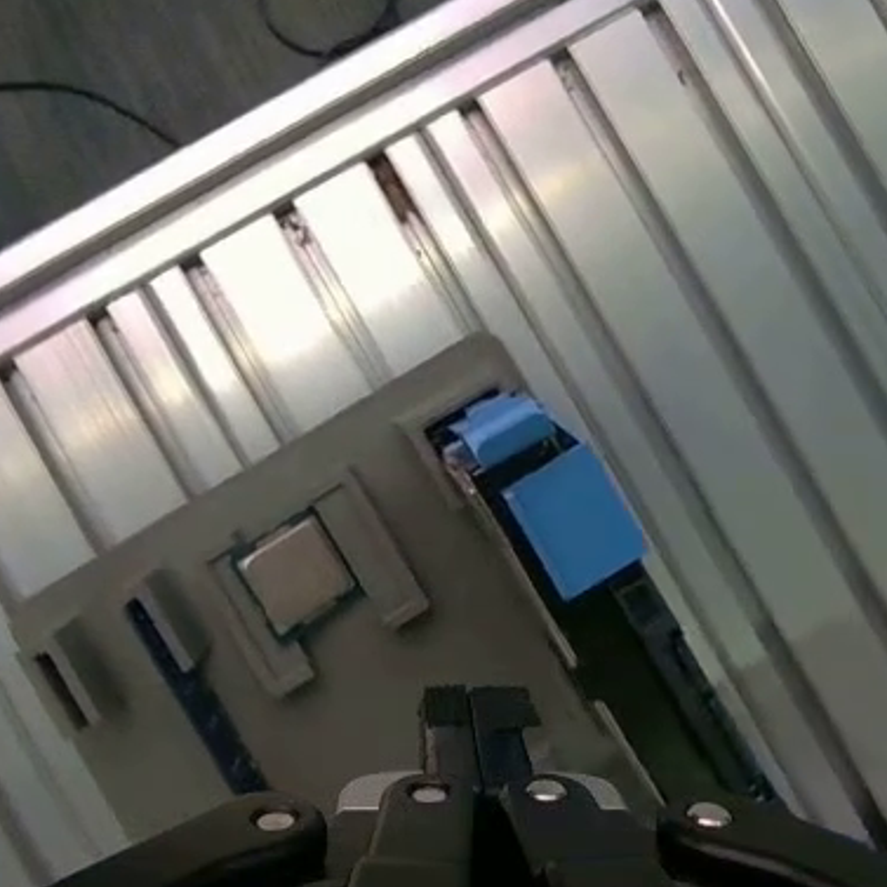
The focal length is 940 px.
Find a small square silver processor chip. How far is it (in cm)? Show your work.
Pixel: (292, 572)
Edges: (256, 598), (335, 551)
Span in pixels = √((335 − 256)² + (598 − 551)²) = 92 px
Physical span ≈ 3.2 cm
Distance from the camera = focal length × physical span / span in pixels = 940 × 3.2 / 92 = 32.7 cm
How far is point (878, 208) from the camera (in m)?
0.358
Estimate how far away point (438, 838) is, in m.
0.101
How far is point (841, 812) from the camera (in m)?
0.347
